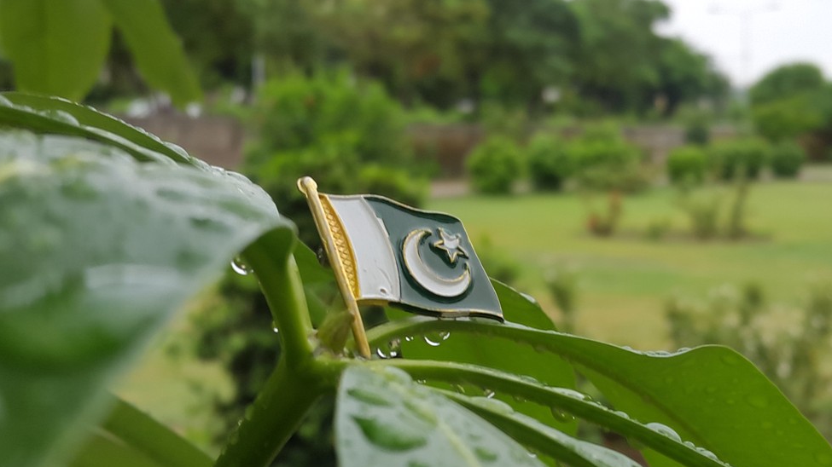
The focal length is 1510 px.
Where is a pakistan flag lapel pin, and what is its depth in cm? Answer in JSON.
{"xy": [401, 258], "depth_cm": 16.3}
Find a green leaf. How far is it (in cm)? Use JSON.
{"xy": [708, 411], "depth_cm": 17.0}
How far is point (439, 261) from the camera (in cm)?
16.4
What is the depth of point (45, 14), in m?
0.226
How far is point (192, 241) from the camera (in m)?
0.143
